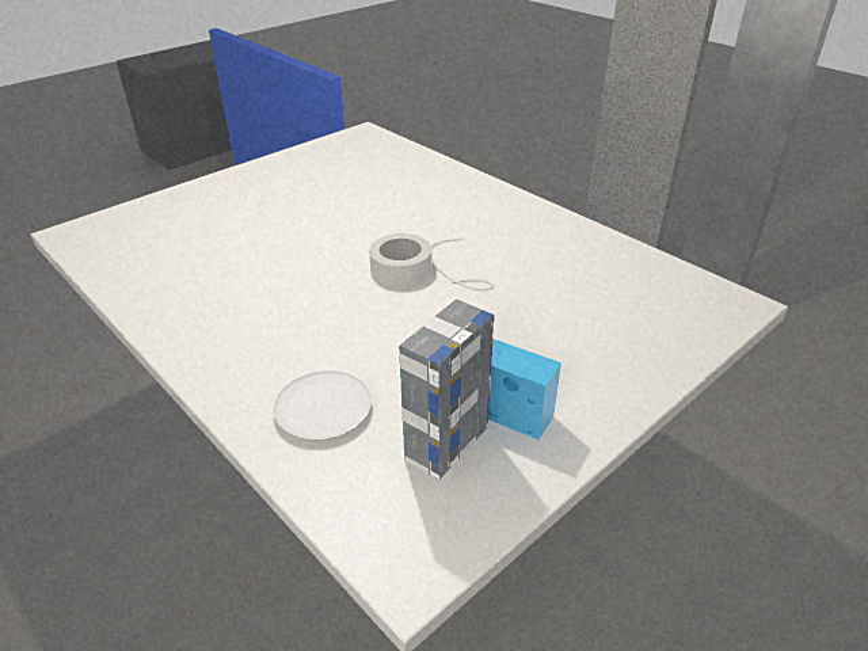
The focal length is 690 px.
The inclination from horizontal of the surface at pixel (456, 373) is 90°.
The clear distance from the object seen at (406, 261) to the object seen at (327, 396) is 24.5 cm.
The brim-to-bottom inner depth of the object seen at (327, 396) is 1.0 cm.
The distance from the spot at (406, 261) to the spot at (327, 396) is 31.5 cm.
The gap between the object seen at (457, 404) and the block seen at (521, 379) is 1.1 cm.
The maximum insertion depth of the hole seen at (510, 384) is 1.5 cm.
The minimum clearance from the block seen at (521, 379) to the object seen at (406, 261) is 29.4 cm.
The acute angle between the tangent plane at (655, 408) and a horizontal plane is 1°.
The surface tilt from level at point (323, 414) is 0°.
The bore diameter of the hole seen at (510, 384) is 2.3 cm.
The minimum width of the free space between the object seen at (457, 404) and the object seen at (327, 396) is 8.2 cm.
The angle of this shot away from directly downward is 52°.
